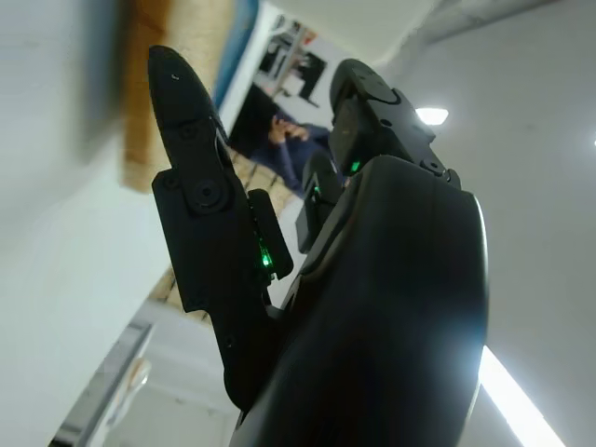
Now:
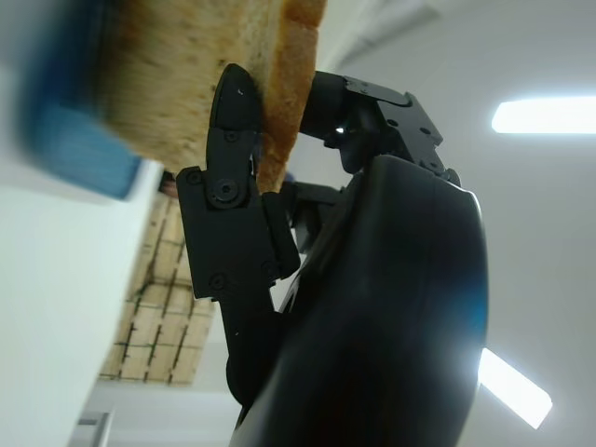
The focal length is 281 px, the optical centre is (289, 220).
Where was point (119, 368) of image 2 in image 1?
[166, 293]
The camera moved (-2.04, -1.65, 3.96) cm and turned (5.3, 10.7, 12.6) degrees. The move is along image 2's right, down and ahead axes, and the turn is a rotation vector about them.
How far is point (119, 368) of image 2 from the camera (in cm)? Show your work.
In image 1: (166, 293)
Lens distortion: small
Without the rotation = (166, 293) rotated by (-5.3, -10.7, -12.6) degrees = (117, 366)
Disparity in x = 117 − 119 = -2 px, too small to triangulate
Estimated depth ≈ 347.6 cm
